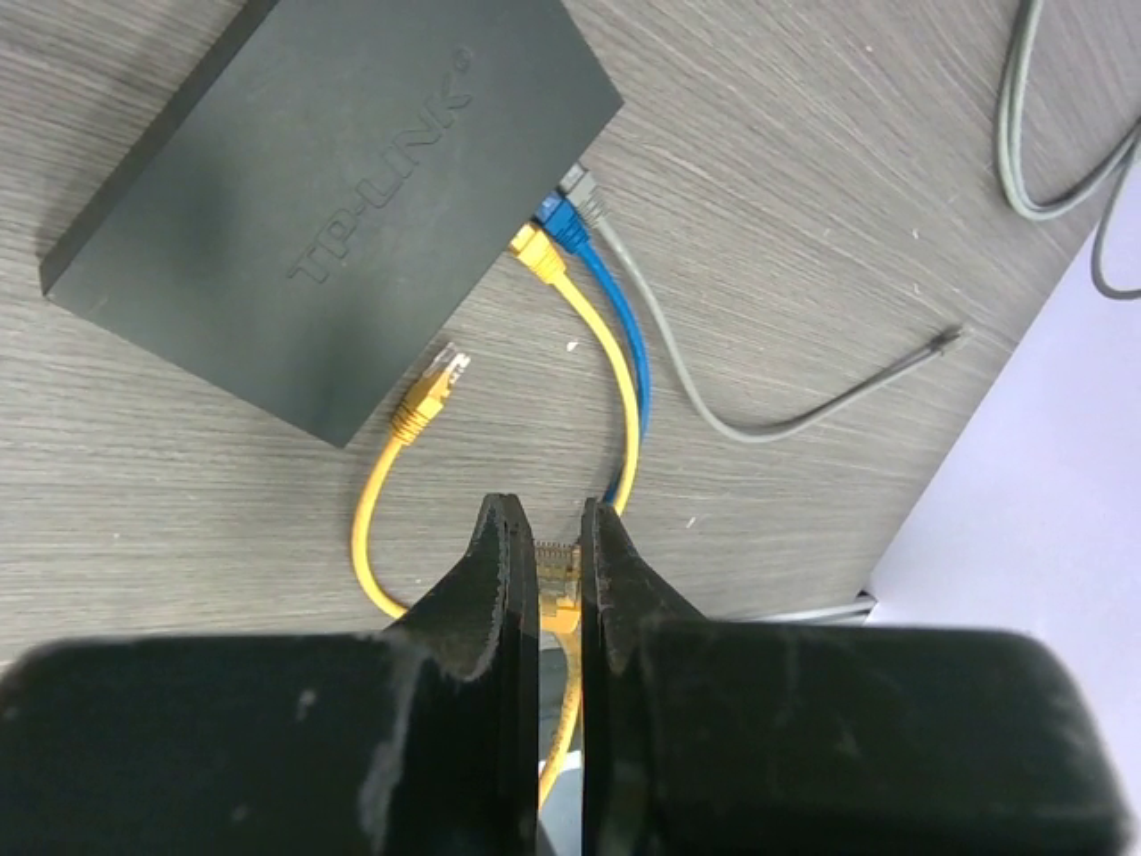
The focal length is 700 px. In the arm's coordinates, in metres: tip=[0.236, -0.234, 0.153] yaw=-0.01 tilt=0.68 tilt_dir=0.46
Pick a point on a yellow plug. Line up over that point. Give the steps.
Yellow plug: at (421, 405)
Spot straight below the gripper: (352, 328)
Gap right in the image ~ 0.025 m
Gap up in the image ~ -0.045 m
Image right, in the arm's axes = (cos(yaw), sin(yaw)) = (cos(-0.01), sin(-0.01)) = (1.000, -0.010)
Image up, in the arm's axes = (-sin(yaw), cos(yaw)) = (0.010, 1.000)
Move = gap right * image right + gap up * image up = 0.025 * (1.000, -0.010) + (-0.045) * (0.010, 1.000) = (0.025, -0.045) m
Goal = tip + move = (0.236, -0.234) + (0.025, -0.045) = (0.261, -0.279) m
Distance to move = sqrt(0.025**2 + (-0.045)**2) = 0.051 m
Lined up before moving (within 0.02 m)? 0.051 >= 0.02, so no
